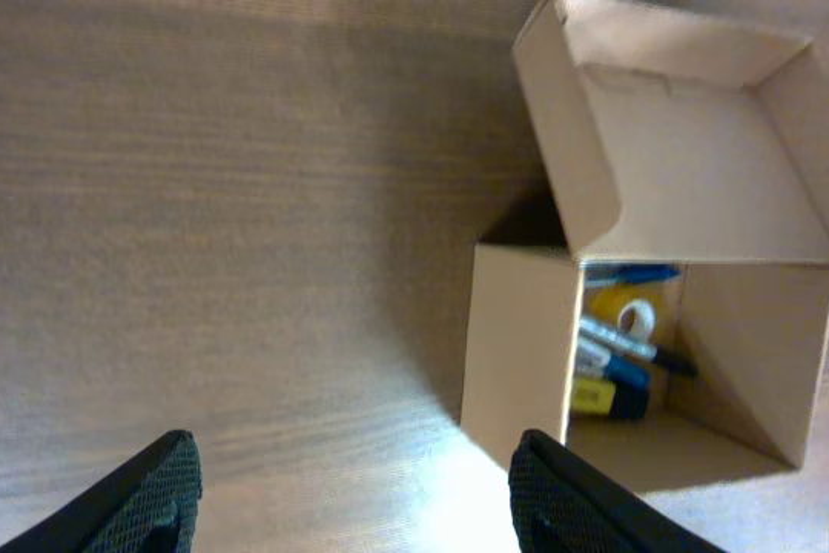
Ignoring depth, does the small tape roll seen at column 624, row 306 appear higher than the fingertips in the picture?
yes
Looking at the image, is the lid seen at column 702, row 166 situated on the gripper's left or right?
right
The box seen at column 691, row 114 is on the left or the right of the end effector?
right
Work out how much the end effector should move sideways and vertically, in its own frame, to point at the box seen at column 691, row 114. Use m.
0.208 m right and 0.027 m up
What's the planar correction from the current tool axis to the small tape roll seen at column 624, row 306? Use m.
0.197 m right and 0.112 m down
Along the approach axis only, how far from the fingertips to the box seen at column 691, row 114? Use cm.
25.7 cm
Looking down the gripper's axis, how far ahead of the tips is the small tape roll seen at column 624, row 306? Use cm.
25.7 cm
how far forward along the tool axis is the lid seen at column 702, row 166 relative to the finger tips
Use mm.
227 mm
